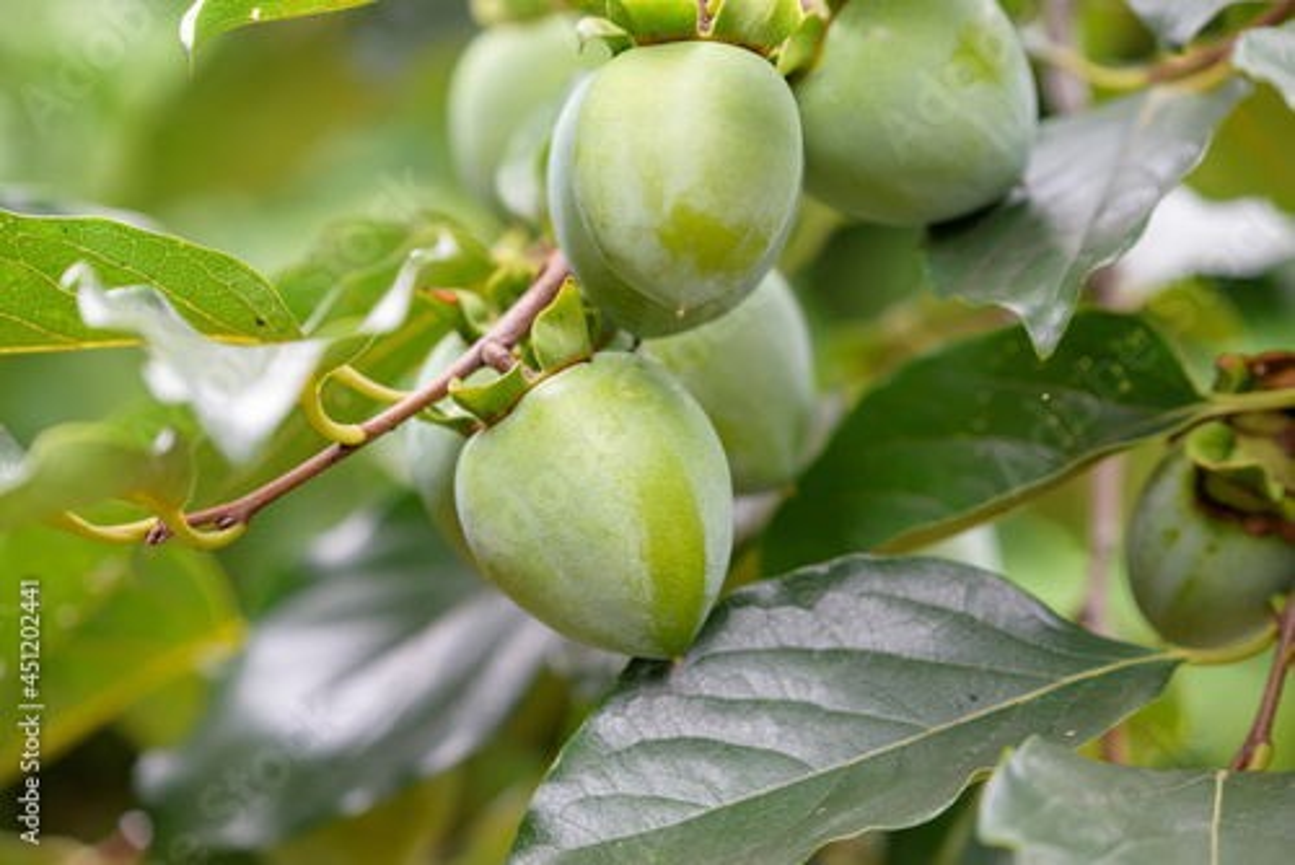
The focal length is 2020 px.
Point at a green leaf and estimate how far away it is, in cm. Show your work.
Pixel: (980, 433)
Opposite edges: (773, 527), (1171, 350)
Size in pixels = sqrt((1171 - 773)^2 + (527 - 350)^2) = 436 px
Real size: about 10.4 cm
Distance from the camera = focal length * real size / size in pixels = 2020 * 10.4 / 436 = 48.2 cm
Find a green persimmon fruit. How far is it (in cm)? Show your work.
Pixel: (602, 506)
Opposite edges: (547, 379), (669, 656)
Size in pixels = sqrt((669 - 547)^2 + (656 - 379)^2) = 303 px
Real size: about 5.8 cm
Distance from the camera = focal length * real size / size in pixels = 2020 * 5.8 / 303 = 38.7 cm
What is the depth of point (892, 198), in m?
0.435
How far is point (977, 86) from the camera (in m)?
0.427
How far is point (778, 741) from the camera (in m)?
0.409
